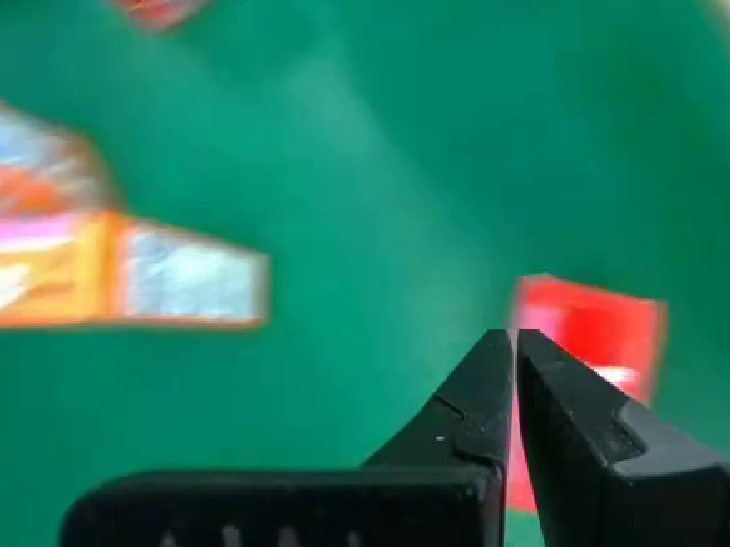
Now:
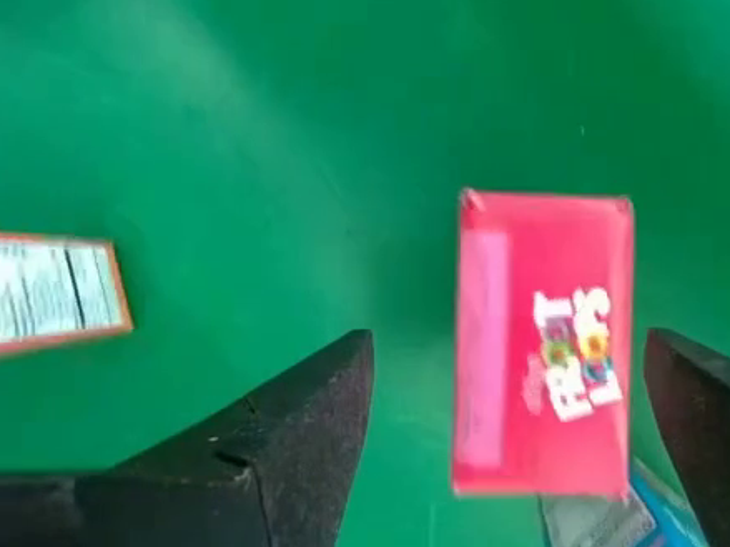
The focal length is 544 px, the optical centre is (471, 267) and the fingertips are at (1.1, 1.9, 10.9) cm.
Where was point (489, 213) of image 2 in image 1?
[549, 293]
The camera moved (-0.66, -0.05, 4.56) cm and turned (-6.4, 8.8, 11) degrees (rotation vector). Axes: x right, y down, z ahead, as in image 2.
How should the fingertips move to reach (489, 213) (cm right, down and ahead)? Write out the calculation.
In image 1: (549, 293)
Lens distortion: small
Corrected for the turn = (549, 293) rotated by (6.4, -8.8, -11) degrees = (463, 225)
Shift in x = 463 - 489 = -26 px
Pixels from centre = 463 - 471 = -8 px
Depth = (focal length × move right - pixels from centre × move ahead) / shift = (544 × (-0.66) - (-8) × 4.56) / (-26) = (-359.04 - (-36.48)) / (-26) = -322.56 / (-26) = 12.4 cm
Right of the camera = (x - centre x) × depth / focal length = (489 - 471) × 12.4 / 544 = 0.4 cm
Down from the camera = (y - centre y) × depth / focal length = (213 - 267) × 12.4 / 544 = -1.2 cm
Offset = (right, down, depth) - fingertips = (0.4, -1.2, 12.4) - (1.1, 1.9, 10.9) = (-0.7, -3.1, 1.5) cm
Between the fingers? no
